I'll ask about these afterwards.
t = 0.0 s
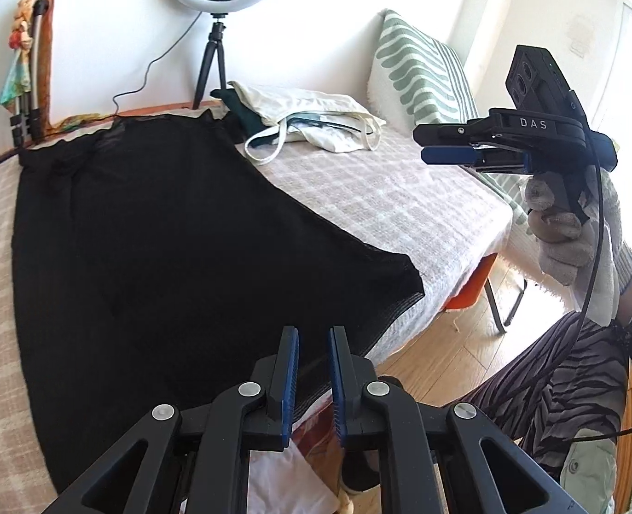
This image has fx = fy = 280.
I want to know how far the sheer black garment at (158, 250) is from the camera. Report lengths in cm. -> 20.3cm.
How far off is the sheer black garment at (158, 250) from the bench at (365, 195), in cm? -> 26.2cm.
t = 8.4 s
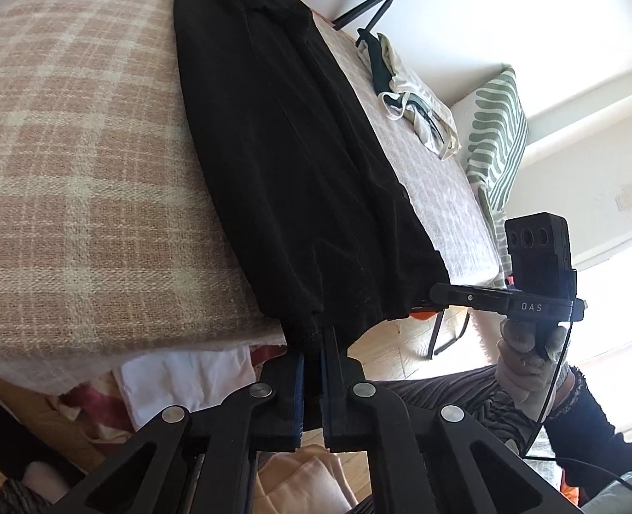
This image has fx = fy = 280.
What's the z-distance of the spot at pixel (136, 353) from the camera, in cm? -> 9.1cm.
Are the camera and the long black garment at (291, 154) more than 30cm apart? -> No.
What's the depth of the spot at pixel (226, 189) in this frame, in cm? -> 12.3cm.
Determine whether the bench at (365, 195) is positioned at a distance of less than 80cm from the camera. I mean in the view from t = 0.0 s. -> Yes.
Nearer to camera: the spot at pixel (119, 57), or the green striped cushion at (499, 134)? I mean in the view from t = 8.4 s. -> The spot at pixel (119, 57).
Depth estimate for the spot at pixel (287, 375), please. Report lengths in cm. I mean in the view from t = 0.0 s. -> 8.2cm.
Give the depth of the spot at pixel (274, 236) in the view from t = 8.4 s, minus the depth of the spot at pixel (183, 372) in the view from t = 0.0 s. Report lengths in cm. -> -2.3cm.
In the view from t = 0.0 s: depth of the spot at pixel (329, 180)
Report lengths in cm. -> 37.0cm.
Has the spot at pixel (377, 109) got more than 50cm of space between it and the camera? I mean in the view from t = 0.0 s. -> Yes.
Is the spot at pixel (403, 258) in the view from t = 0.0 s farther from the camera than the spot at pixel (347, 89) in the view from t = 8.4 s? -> No.
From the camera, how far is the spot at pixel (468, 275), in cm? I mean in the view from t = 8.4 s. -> 40.2cm.
